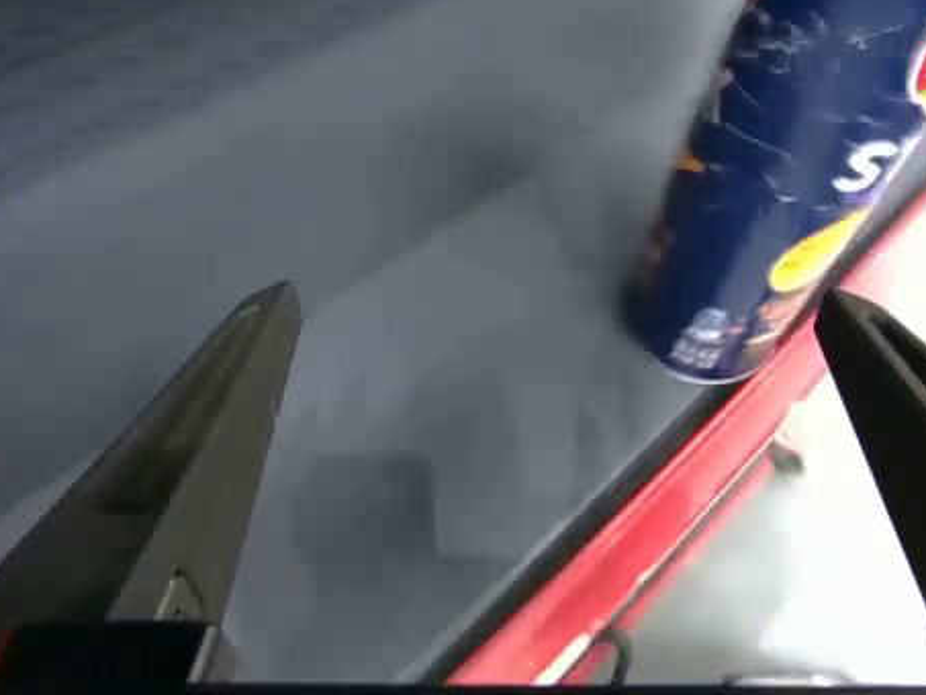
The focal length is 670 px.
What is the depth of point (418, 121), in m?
0.36
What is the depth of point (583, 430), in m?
0.27
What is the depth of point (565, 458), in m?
0.26
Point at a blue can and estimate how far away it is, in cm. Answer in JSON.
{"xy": [865, 31], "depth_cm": 15.6}
